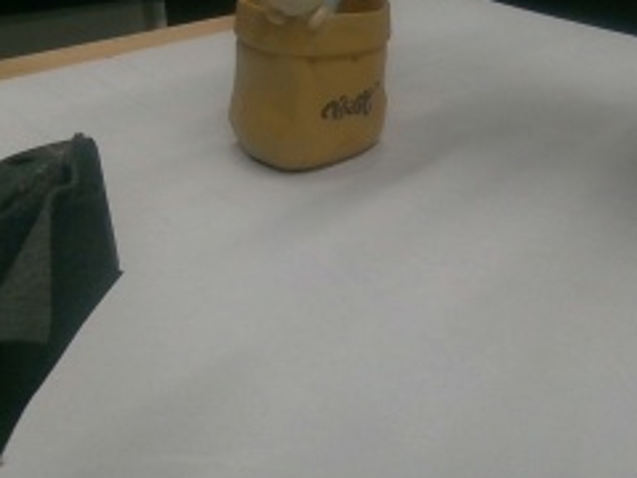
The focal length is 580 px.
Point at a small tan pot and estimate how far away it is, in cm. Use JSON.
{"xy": [309, 91], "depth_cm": 37.7}
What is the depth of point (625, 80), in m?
0.579
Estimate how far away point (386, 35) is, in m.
0.397
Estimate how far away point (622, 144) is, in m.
0.455
